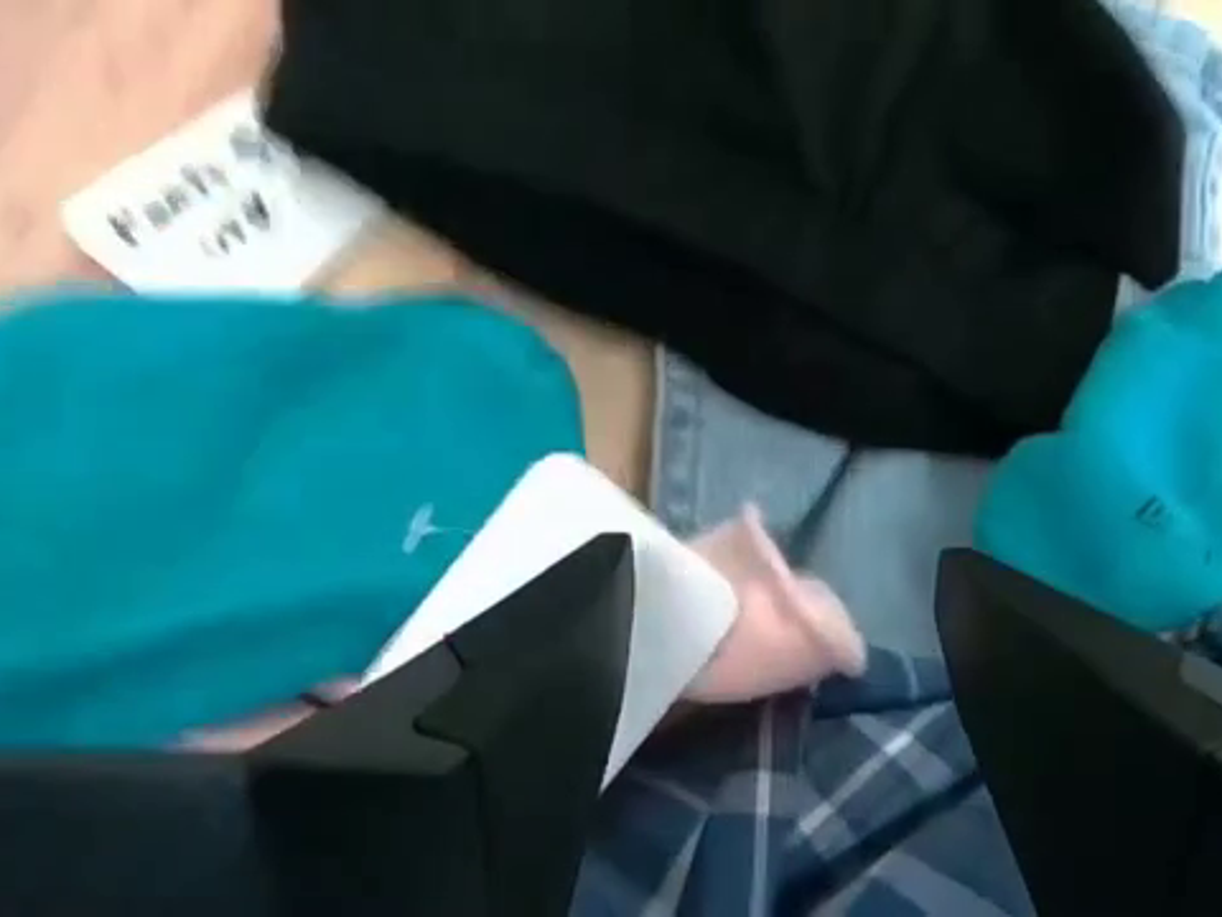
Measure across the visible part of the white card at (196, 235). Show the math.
Real size ≈ 4.1 cm
Edges: (126, 282), (308, 160)
Size in the image = √((308 - 126)² + (282 - 160)²) = 219 px
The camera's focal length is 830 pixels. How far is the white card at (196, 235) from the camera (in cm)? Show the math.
Distance = focal length × real size / size in the image = 830 × 4.1 / 219 = 15.5 cm
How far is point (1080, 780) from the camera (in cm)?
7.5
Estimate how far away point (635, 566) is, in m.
0.12
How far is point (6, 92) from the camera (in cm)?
15.0
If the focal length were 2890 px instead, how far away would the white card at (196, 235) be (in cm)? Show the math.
Distance = focal length × real size / size in the image = 2890 × 4.1 / 219 = 54.1 cm
